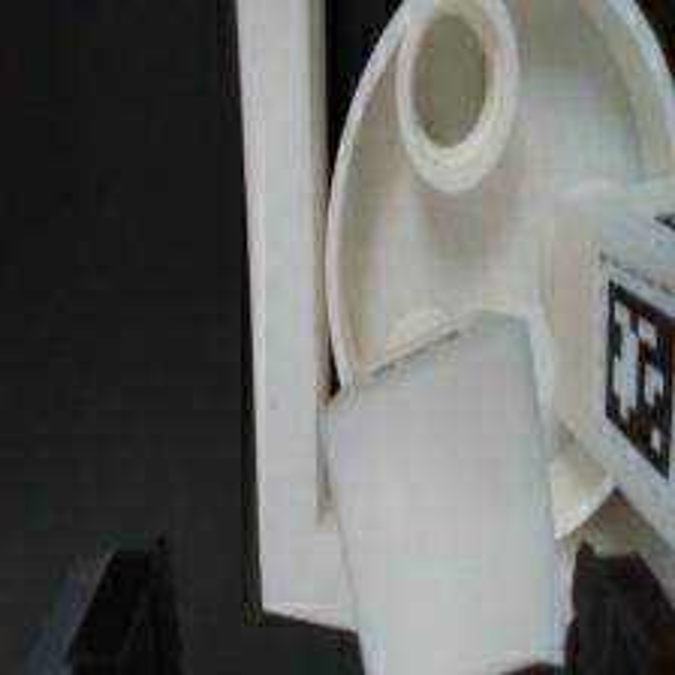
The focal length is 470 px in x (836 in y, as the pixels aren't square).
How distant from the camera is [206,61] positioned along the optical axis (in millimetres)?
168

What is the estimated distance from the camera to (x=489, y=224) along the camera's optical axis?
156mm

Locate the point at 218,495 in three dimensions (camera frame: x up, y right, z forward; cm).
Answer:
(-3.8, -5.1, 19.7)

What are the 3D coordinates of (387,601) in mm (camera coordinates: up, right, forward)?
(-26, 8, 83)

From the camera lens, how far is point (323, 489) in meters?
0.17

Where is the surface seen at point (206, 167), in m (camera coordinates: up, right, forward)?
(0.034, -0.050, 0.175)

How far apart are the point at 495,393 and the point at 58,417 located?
0.19 m

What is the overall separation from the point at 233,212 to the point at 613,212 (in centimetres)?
12.2

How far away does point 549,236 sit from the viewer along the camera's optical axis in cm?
15.3

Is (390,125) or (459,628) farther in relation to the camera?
(390,125)

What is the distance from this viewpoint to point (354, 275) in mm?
159

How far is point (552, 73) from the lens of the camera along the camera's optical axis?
0.486ft

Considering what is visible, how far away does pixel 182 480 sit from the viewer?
0.20 m

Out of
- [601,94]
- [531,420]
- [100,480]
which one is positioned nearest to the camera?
[531,420]

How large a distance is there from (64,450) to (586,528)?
0.20m

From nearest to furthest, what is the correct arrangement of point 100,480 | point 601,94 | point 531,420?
point 531,420, point 601,94, point 100,480

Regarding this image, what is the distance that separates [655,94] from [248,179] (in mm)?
115

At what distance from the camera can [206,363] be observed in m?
0.19

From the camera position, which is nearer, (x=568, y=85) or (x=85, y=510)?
(x=568, y=85)

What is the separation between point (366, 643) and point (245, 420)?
11.3 centimetres

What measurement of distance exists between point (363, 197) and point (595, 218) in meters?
0.07

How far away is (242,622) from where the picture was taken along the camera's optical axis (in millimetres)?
205

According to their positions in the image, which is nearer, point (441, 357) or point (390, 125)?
point (441, 357)
